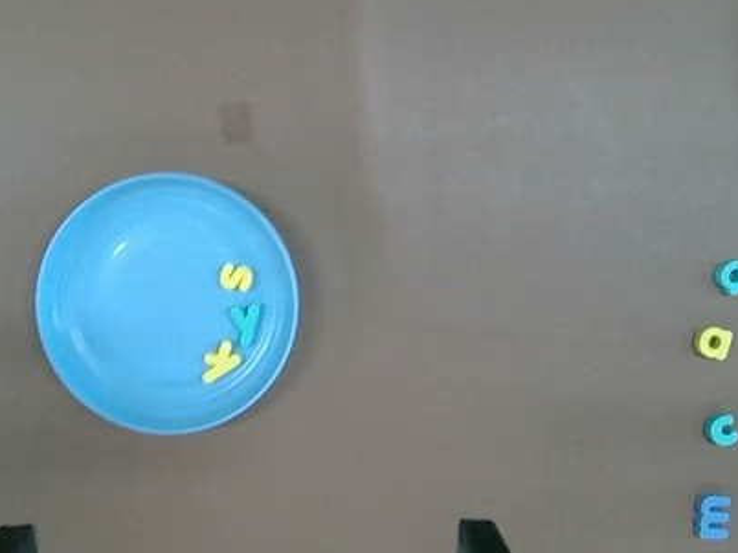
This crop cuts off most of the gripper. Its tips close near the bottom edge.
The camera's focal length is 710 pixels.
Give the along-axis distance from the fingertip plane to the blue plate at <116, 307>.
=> 15.6 in
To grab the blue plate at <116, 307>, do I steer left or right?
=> Left
